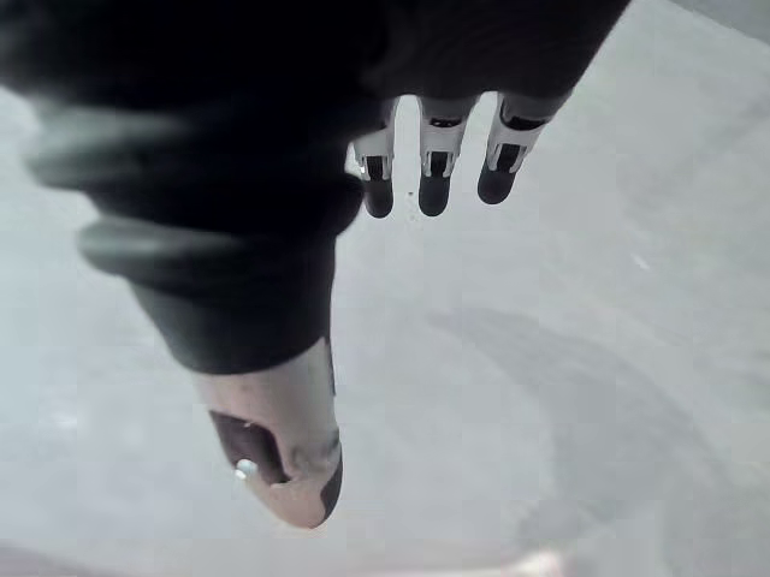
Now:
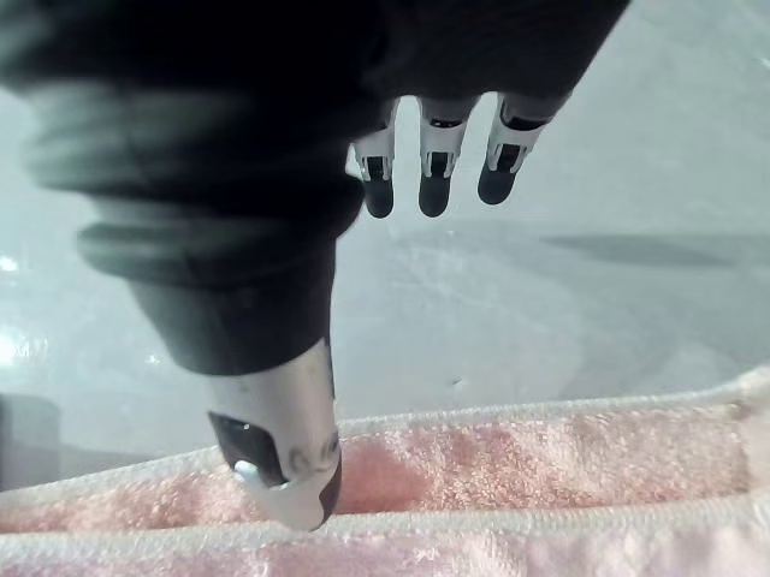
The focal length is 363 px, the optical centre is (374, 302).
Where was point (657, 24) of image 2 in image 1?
[516, 208]
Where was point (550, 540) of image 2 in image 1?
out of view
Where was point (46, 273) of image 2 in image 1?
out of view
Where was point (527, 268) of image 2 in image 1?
[377, 377]
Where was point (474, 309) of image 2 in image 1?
hidden
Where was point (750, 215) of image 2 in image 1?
[570, 365]
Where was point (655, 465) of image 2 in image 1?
out of view
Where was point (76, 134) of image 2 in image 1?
on the gripper
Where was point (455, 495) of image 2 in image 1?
out of view
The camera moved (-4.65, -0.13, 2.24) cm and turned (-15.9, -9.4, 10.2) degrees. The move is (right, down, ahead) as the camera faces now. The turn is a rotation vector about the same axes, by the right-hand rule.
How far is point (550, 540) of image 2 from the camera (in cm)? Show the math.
Match in image 1: out of view, so can't triangulate
Estimated depth: about 17.8 cm
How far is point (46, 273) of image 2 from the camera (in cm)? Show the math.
Match in image 1: out of view, so can't triangulate
Estimated depth: about 19.8 cm
